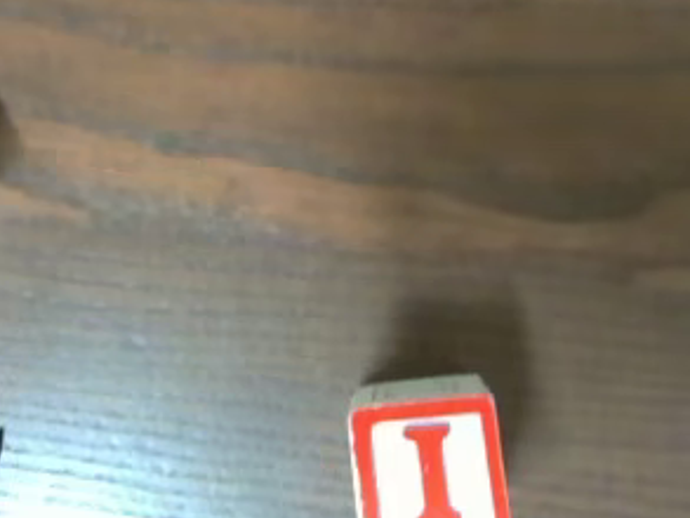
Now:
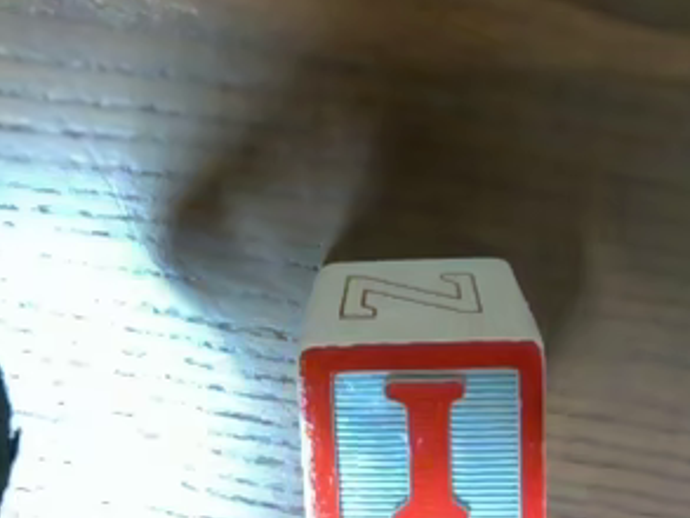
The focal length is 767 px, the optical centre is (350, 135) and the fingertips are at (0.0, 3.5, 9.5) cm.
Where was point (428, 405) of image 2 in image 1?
[430, 444]
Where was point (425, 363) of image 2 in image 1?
[425, 416]
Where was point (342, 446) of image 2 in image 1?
[379, 475]
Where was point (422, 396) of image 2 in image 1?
[425, 438]
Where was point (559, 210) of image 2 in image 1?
[508, 339]
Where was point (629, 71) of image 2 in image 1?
[539, 247]
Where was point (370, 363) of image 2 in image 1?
[393, 417]
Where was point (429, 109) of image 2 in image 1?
[420, 280]
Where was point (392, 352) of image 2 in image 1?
[404, 409]
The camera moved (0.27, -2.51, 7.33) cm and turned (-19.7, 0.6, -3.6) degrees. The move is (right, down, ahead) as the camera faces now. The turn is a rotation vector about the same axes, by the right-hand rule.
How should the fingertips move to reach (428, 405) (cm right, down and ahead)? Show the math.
Same point in image 1: (430, 444)
Lens distortion: small
With the camera's turn undone = (430, 444) rotated by (19.7, -0.6, 3.6) degrees = (406, 169)
Parallax in y = 169 - 405 = -236 px
Pixels from centre = 169 - 135 = 34 px
Depth = (focal length · move down - pixels from centre · move ahead) / parallax = (767 · (-2.51) - 34 · 7.33) / (-236) = (-1925.17 - 249.22) / (-236) = -2174.39 / (-236) = 9.2 cm
Right of the camera = (x - centre x) · depth / focal length = (428 - 350) · 9.2 / 767 = 0.9 cm
Down from the camera = (y - centre y) · depth / focal length = (405 - 135) · 9.2 / 767 = 3.2 cm
Offset = (right, down, depth) - fingertips = (0.9, 3.2, 9.2) - (0.0, 3.5, 9.5) = (0.9, -0.3, -0.3) cm
If I closed now, would that point be between the fingertips? yes
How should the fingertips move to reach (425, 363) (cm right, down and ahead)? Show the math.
Same point in image 1: (425, 416)
Lens distortion: small
With the camera's turn undone = (425, 416) rotated by (19.7, -0.6, 3.6) degrees = (404, 144)
Parallax in y = 144 - 363 = -219 px
Pixels from centre = 144 - 135 = 9 px
Depth = (focal length · move down - pixels from centre · move ahead) / parallax = (767 · (-2.51) - 9 · 7.33) / (-219) = (-1925.17 - 65.97) / (-219) = -1991.14 / (-219) = 9.1 cm
Right of the camera = (x - centre x) · depth / focal length = (425 - 350) · 9.1 / 767 = 0.9 cm
Down from the camera = (y - centre y) · depth / focal length = (363 - 135) · 9.1 / 767 = 2.7 cm
Offset = (right, down, depth) - fingertips = (0.9, 2.7, 9.1) - (0.0, 3.5, 9.5) = (0.9, -0.8, -0.4) cm
If I closed now, would that point be between the fingertips? yes
